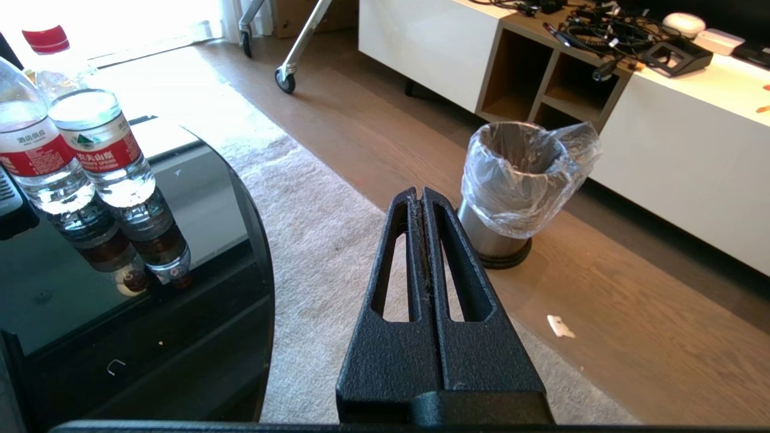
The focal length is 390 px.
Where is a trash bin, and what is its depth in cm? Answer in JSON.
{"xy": [527, 161], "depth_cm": 92.4}
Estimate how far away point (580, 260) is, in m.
1.03
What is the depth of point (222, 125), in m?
1.35
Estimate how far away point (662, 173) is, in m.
0.95
